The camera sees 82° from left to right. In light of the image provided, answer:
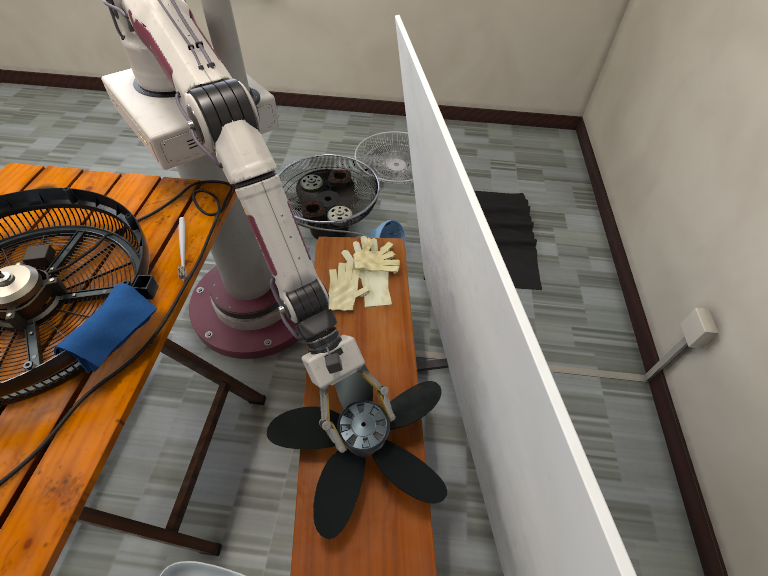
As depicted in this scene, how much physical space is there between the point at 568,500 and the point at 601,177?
202.9 cm

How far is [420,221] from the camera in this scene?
4.846ft

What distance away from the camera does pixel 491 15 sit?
2135 millimetres

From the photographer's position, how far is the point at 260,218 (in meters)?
0.726

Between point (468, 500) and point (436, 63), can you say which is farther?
point (436, 63)

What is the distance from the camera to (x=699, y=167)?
4.587 ft

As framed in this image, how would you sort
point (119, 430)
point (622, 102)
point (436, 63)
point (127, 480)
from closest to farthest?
point (119, 430)
point (127, 480)
point (622, 102)
point (436, 63)

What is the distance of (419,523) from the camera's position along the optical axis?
2.757ft

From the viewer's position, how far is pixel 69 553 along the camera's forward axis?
46.42 inches

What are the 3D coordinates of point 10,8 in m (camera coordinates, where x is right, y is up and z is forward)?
(-2.000, 1.497, 2.363)

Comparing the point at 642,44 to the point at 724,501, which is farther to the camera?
the point at 642,44

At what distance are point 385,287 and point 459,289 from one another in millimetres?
323

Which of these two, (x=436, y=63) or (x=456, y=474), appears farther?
(x=436, y=63)

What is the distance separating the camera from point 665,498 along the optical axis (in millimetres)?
1302

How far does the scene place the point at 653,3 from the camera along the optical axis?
180.1 cm

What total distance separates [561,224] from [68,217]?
1.854 m

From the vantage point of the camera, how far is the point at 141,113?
91.6 cm

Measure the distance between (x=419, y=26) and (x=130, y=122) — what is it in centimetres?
172.9

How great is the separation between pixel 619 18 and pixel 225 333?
226.7cm

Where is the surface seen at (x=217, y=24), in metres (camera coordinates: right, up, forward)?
(-0.309, 0.489, 0.819)

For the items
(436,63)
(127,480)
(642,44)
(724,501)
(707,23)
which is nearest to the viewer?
(724,501)

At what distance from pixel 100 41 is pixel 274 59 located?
0.980m

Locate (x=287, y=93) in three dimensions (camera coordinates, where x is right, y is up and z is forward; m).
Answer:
(-0.558, 1.125, 2.551)
